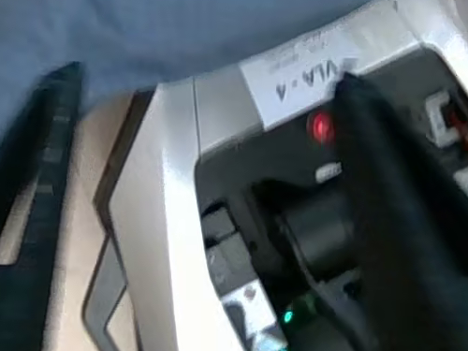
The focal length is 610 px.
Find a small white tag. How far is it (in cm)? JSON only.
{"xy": [291, 73], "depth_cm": 55.5}
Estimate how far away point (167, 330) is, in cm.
59.9
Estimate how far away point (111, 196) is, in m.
0.58
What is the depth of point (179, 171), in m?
0.56
